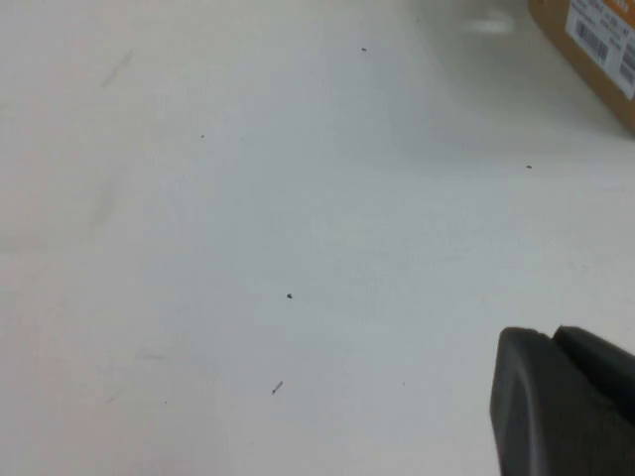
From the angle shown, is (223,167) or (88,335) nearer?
(88,335)

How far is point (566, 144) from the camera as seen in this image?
0.368 meters

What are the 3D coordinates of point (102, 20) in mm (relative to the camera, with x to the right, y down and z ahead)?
(-185, -203, 532)

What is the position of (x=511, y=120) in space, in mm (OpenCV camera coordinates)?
(127, -84, 390)

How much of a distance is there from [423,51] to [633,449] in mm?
433

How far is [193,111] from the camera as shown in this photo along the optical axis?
0.417 m

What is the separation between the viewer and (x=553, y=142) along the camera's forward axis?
0.371 meters

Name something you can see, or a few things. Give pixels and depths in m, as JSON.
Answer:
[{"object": "box", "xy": [595, 49], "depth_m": 0.399}]

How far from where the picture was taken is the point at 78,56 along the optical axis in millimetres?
484

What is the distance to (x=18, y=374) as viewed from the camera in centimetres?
26.6

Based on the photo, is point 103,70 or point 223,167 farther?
point 103,70

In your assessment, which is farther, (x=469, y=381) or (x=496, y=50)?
(x=496, y=50)

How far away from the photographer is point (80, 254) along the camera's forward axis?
31.9cm

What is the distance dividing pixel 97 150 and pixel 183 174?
0.214 ft

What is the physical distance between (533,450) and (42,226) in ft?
1.054

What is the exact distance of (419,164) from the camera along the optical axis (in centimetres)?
36.2

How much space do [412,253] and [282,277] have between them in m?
0.068

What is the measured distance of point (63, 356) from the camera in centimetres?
27.1
